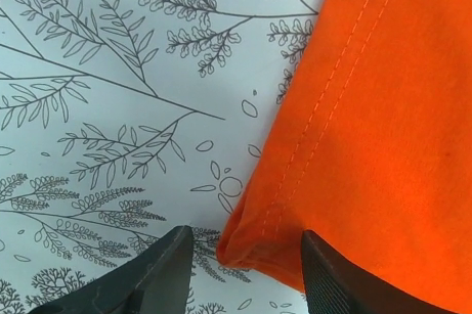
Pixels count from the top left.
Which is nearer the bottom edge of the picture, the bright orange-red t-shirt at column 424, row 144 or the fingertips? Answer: the fingertips
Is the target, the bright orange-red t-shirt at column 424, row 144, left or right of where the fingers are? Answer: right
